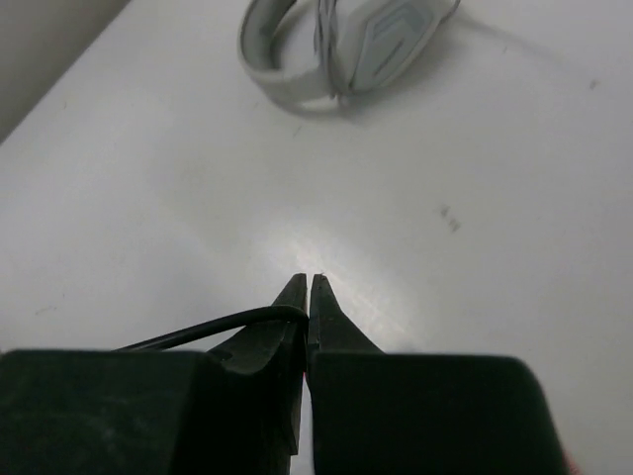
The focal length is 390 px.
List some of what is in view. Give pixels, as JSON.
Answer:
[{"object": "thin black cable", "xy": [227, 320]}, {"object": "grey-white ring-shaped stand", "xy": [371, 54]}]

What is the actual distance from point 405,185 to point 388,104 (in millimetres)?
89

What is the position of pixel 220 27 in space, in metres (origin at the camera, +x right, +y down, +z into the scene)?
(-0.131, -0.257, 0.478)

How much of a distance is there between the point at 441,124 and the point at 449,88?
39 mm

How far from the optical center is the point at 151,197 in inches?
16.50

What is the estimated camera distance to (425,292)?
30.8cm

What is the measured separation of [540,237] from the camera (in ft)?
0.976

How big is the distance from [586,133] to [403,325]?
21.6 cm

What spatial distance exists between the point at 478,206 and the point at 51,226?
1.520 ft

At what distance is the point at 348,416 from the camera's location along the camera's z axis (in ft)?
0.100

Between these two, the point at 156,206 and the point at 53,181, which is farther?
the point at 53,181

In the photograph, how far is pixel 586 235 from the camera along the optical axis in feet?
0.948

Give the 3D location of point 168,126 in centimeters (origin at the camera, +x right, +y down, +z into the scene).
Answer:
(-18.1, -12.5, 44.7)

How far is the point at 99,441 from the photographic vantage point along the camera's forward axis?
0.029 metres

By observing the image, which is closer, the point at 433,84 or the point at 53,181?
the point at 433,84

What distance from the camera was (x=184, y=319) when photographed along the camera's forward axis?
1.181 feet

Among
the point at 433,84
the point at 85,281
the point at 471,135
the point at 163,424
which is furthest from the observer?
the point at 85,281

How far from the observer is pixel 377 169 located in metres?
0.355
